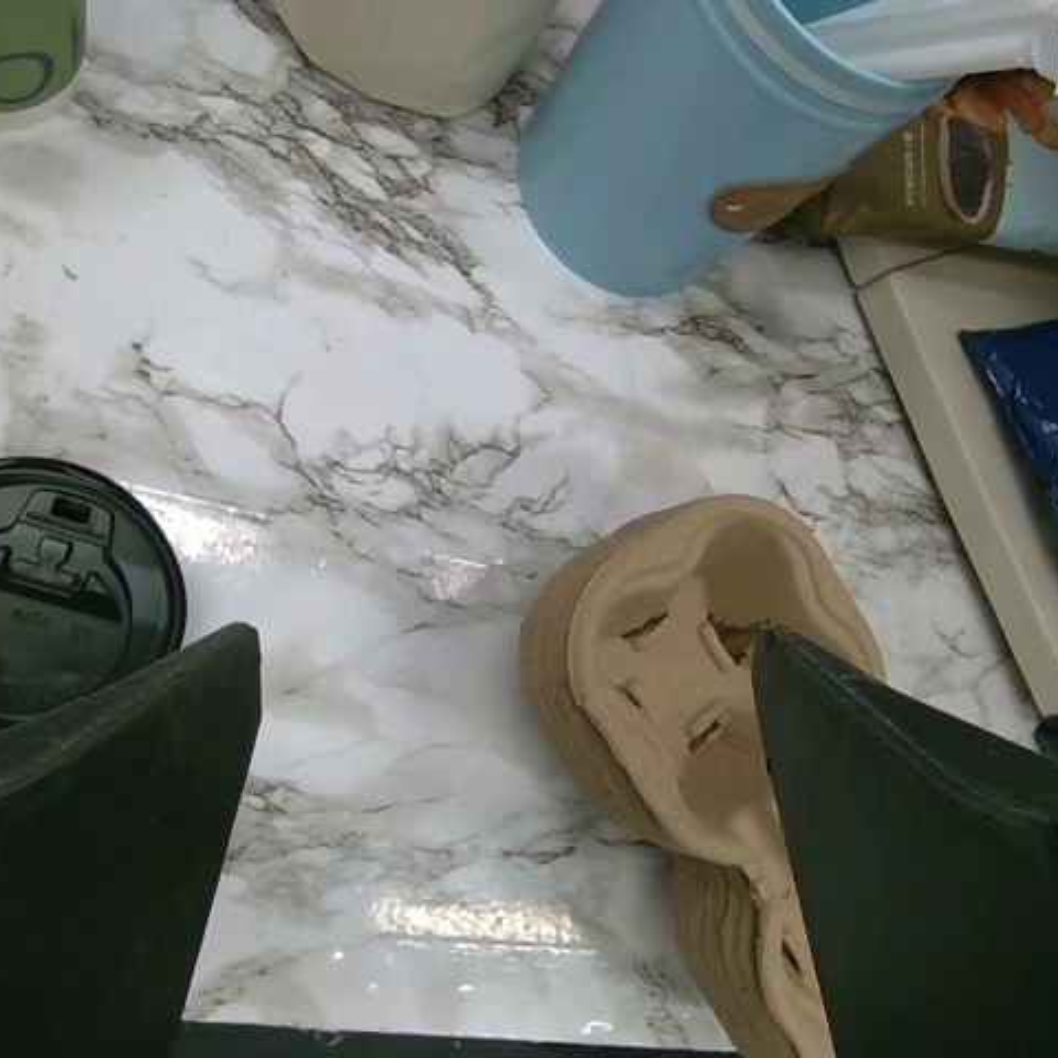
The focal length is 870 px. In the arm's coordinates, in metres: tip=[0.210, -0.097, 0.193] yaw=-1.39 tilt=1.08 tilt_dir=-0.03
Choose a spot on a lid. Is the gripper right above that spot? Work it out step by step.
Lid: pixel (31, 567)
Spot straight below the gripper: (343, 669)
Gap right in the image ≈ -0.101 m
Gap up in the image ≈ 0.030 m
Image right, in the arm's axes = (cos(yaw), sin(yaw)) = (cos(-1.39), sin(-1.39)) = (0.180, -0.984)
Image up, in the arm's axes = (-sin(yaw), cos(yaw)) = (0.984, 0.180)
Move = gap right × image right + gap up × image up = -0.101 × (0.180, -0.984) + 0.030 × (0.984, 0.180) = (0.011, 0.105) m
Target = tip + move = (0.210, -0.097) + (0.011, 0.105) = (0.221, 0.008) m
Distance to move = √(0.011² + 0.105²) = 0.106 m
Lined up (within 0.02 m)? 0.106 ≥ 0.02, so no
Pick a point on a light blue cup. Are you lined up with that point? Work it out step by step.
Light blue cup: pixel (682, 100)
Spot straight below the gripper: (343, 669)
Gap right in the image ≈ 0.085 m
Gap up in the image ≈ 0.181 m
Image right, in the arm's axes = (cos(yaw), sin(yaw)) = (cos(-1.39), sin(-1.39)) = (0.180, -0.984)
Image up, in the arm's axes = (-sin(yaw), cos(yaw)) = (0.984, 0.180)
Move = gap right × image right + gap up × image up = 0.085 × (0.180, -0.984) + 0.181 × (0.984, 0.180) = (0.193, -0.051) m
Target = tip + move = (0.210, -0.097) + (0.193, -0.051) = (0.403, -0.148) m
Distance to move = √(0.193² + (-0.051)²) = 0.200 m
Lined up (within 0.02 m)? 0.200 ≥ 0.02, so no
